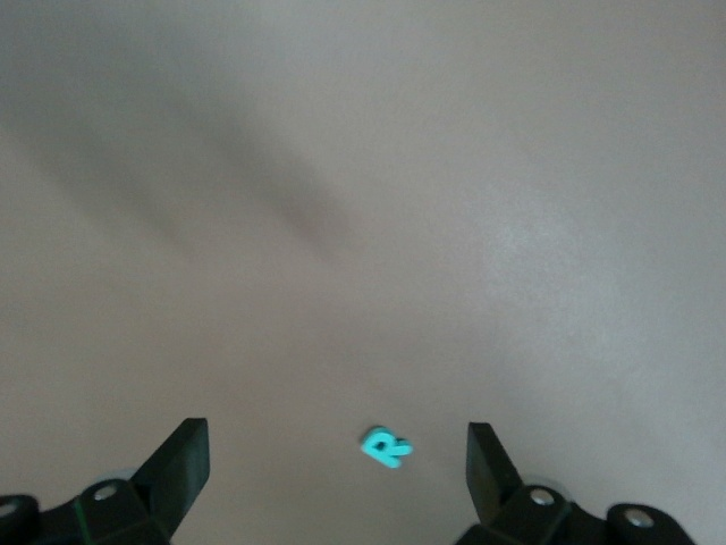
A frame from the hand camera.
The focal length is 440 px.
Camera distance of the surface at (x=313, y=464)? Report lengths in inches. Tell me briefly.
The surface at (x=313, y=464) sits about 14.5 inches away.

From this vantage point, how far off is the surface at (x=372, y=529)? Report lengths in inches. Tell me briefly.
The camera is 15.2 inches from the surface at (x=372, y=529).

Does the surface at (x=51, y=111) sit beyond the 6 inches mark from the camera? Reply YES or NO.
YES

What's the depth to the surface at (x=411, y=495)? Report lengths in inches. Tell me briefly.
Around 14.8 inches.

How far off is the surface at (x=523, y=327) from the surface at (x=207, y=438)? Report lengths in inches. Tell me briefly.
Just about 9.9 inches.

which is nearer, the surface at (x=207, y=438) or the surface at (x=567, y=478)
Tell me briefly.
Looks like the surface at (x=207, y=438).

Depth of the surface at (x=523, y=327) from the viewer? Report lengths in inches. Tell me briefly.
The surface at (x=523, y=327) sits about 13.1 inches away.

